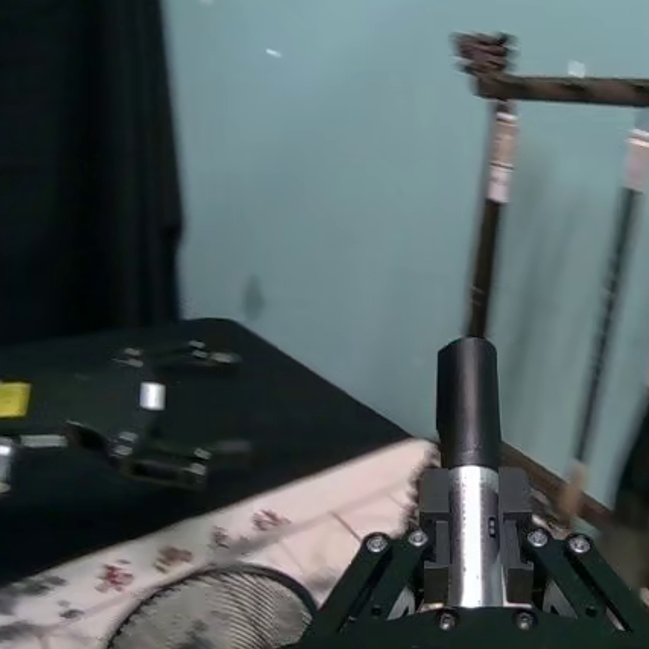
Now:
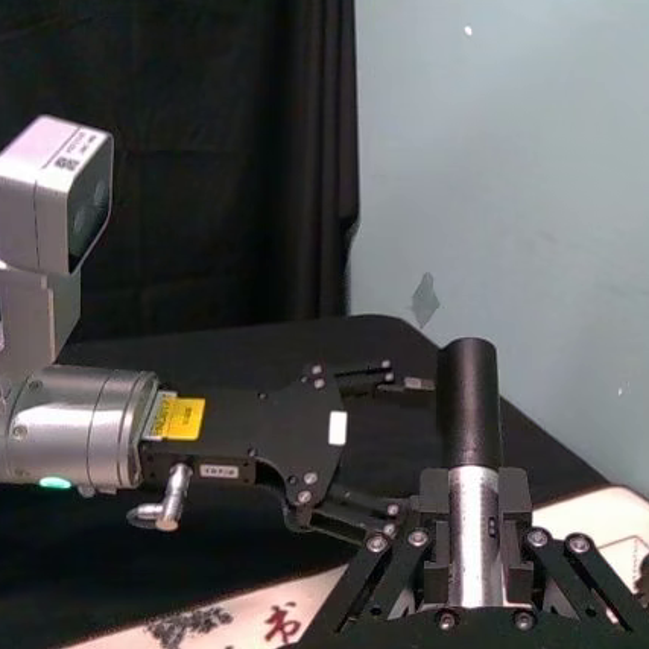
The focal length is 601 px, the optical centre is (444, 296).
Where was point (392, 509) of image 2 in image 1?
[200, 453]
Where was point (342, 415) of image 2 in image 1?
[157, 386]
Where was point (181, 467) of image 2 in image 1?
[3, 439]
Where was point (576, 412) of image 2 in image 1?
[386, 383]
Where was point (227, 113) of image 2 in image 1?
[36, 126]
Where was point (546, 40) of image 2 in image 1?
[338, 65]
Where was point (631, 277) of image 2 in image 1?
[416, 263]
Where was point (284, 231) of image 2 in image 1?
[109, 243]
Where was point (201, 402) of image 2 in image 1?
[26, 385]
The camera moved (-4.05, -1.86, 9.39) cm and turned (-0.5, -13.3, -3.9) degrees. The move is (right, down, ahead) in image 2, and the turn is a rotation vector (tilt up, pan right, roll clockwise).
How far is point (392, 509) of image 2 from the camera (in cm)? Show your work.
Same point in image 1: (200, 453)
Lens distortion: small
Without the rotation = (200, 453) rotated by (0.5, 13.3, 3.9) degrees = (342, 426)
Parallax in y = 426 − 509 = -83 px
Pixels from centre = 426 − 296 = 130 px
Depth = (focal length × move down − pixels from centre × move ahead) ÷ parallax = (601 × (-1.86) − 130 × 9.39) ÷ (-83) = (-1117.86 − 1220.7) ÷ (-83) = -2338.56 ÷ (-83) = 28.2 cm
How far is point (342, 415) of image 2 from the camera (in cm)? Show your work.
Same point in image 1: (157, 386)
Lens distortion: small
Without the rotation = (157, 386) rotated by (0.5, 13.3, 3.9) degrees = (309, 360)
Parallax in y = 360 − 415 = -55 px
Pixels from centre = 360 − 296 = 64 px
Depth = (focal length × move down − pixels from centre × move ahead) ÷ parallax = (601 × (-1.86) − 64 × 9.39) ÷ (-55) = (-1117.86 − 600.96) ÷ (-55) = -1718.82 ÷ (-55) = 31.3 cm
